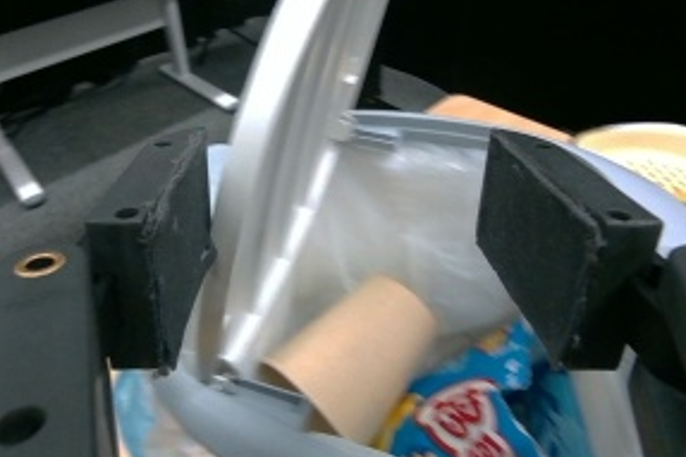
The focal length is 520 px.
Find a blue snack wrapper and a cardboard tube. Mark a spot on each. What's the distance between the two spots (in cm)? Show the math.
Blue snack wrapper: pixel (455, 407), depth: about 26.0 cm
Cardboard tube: pixel (359, 355), depth: about 26.1 cm
Offset across the image: about 5.5 cm
Depth offset = 26.1 - 26.0 = 0.1 cm
Total distance = sqrt(offset across the image^2 + depth offset^2) = sqrt(5.5^2 + 0.1^2) = 5.5 cm
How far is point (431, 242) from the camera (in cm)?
29.3
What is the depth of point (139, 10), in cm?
209.1
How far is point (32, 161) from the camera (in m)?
1.854
